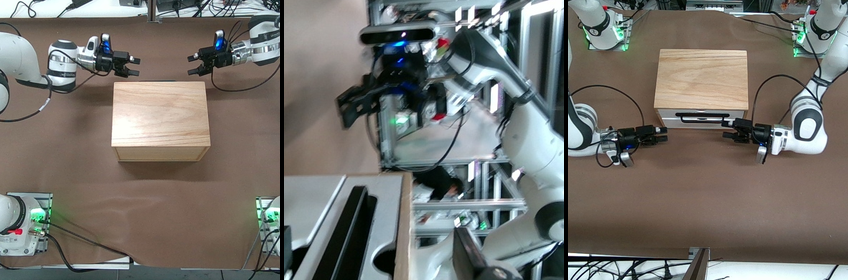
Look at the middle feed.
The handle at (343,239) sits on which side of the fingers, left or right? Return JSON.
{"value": "left"}

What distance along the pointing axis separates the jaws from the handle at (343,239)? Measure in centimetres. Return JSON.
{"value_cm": 4.8}

